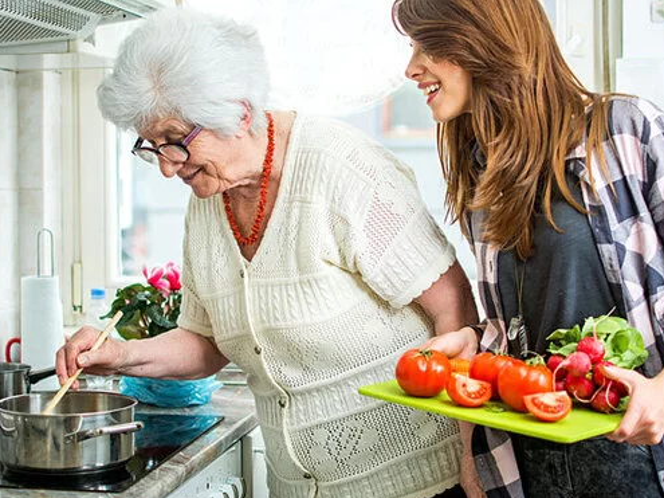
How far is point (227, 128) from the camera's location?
1617 millimetres

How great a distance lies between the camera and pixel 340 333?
1669 mm

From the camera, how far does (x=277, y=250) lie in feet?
5.58

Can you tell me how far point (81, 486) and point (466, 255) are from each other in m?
1.23

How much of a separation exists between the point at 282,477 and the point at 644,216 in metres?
0.76

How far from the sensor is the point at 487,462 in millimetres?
1599

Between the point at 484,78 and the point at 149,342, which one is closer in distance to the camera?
the point at 484,78

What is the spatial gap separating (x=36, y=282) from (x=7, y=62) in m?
0.49

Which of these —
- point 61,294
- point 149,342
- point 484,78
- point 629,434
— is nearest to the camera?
point 629,434

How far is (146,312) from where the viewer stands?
2.23 meters

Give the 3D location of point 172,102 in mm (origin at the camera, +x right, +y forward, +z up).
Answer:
(-231, 1578, 212)

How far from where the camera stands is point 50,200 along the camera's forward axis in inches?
105

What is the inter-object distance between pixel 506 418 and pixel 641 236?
0.99ft

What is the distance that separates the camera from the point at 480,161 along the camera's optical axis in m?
1.58

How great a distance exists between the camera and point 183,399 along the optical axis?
7.22 feet

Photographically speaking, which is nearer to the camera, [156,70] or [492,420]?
[492,420]

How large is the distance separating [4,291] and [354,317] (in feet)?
3.90

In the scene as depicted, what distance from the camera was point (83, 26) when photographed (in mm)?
2057

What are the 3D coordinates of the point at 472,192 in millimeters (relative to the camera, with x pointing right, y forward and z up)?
(207, 1603, 83)

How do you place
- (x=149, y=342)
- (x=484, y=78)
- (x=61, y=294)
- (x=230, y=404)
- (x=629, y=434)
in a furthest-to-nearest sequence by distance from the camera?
(x=61, y=294) > (x=230, y=404) > (x=149, y=342) > (x=484, y=78) > (x=629, y=434)

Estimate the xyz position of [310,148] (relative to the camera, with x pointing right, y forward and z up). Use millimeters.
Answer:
(-33, 1693, 156)

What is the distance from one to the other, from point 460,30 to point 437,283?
16.2 inches

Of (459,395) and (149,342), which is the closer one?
(459,395)
